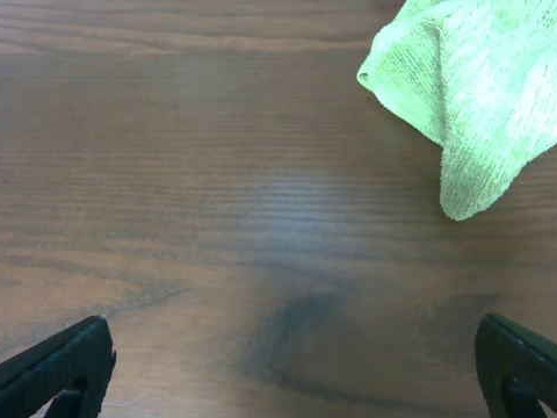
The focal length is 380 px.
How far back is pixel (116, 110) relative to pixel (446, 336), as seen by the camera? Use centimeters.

7.9 cm behind.

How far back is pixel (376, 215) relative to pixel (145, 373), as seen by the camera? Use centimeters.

3.5 cm behind.

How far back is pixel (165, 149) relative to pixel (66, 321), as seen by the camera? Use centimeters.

5.0 cm behind.

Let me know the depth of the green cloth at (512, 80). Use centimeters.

Roughly 18.5 cm from the viewpoint.

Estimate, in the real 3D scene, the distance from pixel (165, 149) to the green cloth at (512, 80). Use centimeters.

I'd say 19.9 cm.

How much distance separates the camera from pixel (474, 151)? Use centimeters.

Around 18.5 cm.

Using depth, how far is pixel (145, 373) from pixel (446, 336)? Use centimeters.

14.3 cm

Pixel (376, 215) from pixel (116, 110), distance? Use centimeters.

Roughly 18.6 cm.

